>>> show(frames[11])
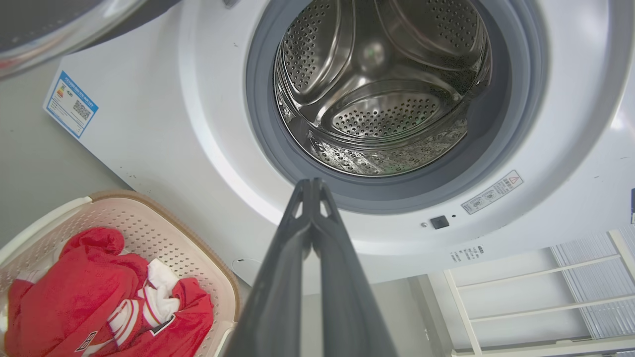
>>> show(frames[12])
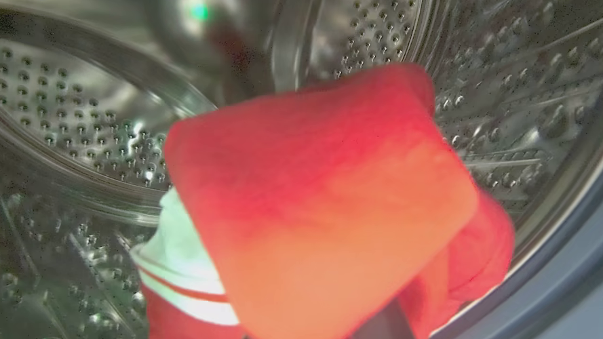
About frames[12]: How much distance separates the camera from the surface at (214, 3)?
0.356 meters

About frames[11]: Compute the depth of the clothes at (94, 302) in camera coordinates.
0.313 meters

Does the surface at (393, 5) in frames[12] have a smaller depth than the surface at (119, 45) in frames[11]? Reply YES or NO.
NO

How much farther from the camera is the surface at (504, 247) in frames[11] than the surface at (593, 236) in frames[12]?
0.208 meters

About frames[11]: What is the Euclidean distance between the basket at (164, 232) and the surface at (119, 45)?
0.279 meters

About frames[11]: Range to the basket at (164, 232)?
0.399 meters

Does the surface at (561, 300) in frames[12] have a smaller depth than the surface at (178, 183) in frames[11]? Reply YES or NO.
YES

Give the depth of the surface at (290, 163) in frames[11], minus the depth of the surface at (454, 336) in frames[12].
0.182 meters

